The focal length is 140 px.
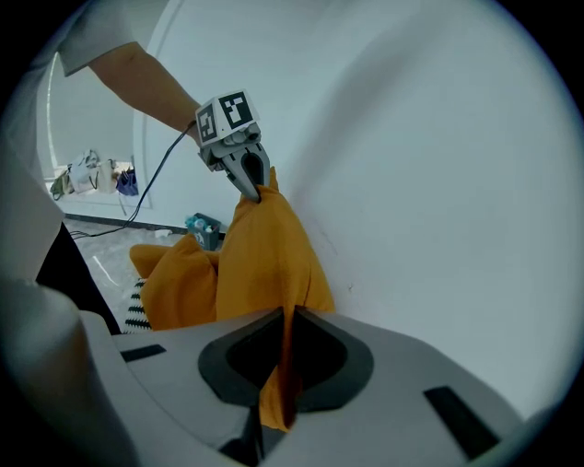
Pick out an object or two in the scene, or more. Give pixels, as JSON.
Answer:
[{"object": "cushion", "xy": [269, 256]}]

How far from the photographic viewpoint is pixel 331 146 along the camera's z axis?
11.99 inches

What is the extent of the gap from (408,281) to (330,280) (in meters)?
0.16

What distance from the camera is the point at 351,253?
0.23 meters

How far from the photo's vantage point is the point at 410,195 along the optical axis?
0.14m

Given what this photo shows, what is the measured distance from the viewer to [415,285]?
125 millimetres

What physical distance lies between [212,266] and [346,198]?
514mm

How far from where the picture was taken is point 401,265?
14.7 centimetres

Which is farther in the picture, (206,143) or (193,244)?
(193,244)

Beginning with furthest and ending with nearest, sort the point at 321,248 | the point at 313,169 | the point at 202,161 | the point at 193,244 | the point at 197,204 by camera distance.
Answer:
the point at 197,204, the point at 202,161, the point at 193,244, the point at 313,169, the point at 321,248

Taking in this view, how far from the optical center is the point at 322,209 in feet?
1.05

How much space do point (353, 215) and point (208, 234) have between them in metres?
1.09

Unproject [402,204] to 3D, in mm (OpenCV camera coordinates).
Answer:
(146, -40, 154)

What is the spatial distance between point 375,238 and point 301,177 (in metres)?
0.32

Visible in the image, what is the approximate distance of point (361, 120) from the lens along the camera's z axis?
215mm

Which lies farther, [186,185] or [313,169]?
[186,185]

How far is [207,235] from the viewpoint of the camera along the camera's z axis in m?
1.01

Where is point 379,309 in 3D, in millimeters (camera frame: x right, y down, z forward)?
(125, 109, 163)
